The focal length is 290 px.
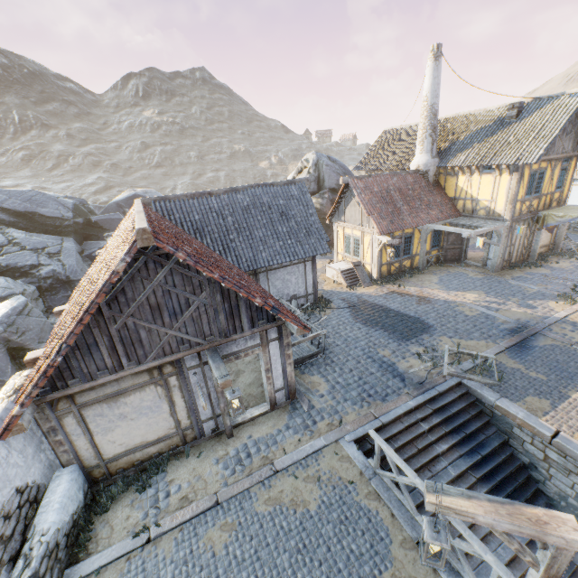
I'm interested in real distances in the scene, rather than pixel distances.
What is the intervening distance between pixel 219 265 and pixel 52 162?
7107cm

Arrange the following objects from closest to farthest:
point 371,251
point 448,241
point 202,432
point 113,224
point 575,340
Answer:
point 202,432 < point 575,340 < point 371,251 < point 448,241 < point 113,224

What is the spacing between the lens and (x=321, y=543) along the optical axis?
5648 mm

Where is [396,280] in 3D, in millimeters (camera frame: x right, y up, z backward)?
(6168, 494, -16656)

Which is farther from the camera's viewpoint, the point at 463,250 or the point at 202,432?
the point at 463,250

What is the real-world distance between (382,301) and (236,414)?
10.6m

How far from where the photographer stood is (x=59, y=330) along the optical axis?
678cm

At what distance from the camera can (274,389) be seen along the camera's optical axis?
8547 mm

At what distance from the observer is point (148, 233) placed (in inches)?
193

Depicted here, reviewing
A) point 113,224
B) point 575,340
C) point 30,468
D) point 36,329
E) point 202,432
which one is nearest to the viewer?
point 30,468

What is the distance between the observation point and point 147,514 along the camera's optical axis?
6.41 meters

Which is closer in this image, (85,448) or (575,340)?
(85,448)

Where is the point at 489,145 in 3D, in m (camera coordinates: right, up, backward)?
(11.07, 7.89, -15.92)

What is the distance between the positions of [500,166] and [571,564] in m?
16.2

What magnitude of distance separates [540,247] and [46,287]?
30.1 m

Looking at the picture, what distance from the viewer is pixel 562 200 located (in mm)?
17531

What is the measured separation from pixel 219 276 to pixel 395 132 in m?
24.1

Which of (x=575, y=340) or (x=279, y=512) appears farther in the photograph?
(x=575, y=340)

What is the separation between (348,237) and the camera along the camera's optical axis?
717 inches

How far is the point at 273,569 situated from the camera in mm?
5348

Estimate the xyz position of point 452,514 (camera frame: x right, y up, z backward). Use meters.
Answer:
(1.94, -2.68, -3.44)

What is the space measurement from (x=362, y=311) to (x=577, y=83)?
105 m

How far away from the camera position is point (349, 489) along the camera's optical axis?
6512 mm
